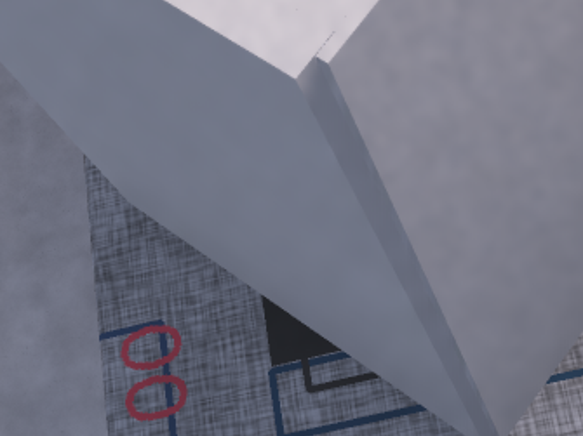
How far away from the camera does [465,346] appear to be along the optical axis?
46.1 cm

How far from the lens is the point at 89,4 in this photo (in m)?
0.349

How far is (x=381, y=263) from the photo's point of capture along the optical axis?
38.2 centimetres

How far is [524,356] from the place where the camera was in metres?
0.533

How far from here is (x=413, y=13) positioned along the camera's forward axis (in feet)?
0.975

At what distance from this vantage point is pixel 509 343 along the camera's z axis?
0.503 metres

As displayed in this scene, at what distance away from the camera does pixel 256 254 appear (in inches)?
21.10
